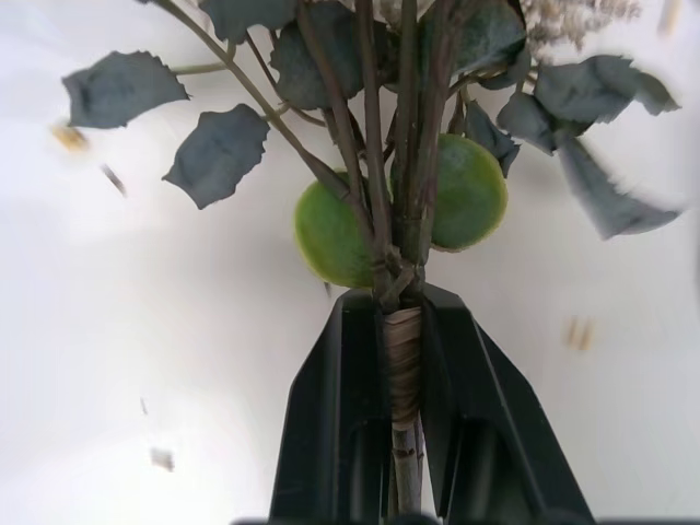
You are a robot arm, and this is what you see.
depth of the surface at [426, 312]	8.4cm
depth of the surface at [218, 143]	10.0cm
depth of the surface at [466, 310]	8.3cm
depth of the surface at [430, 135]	8.6cm
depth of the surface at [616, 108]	10.0cm
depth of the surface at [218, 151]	10.0cm
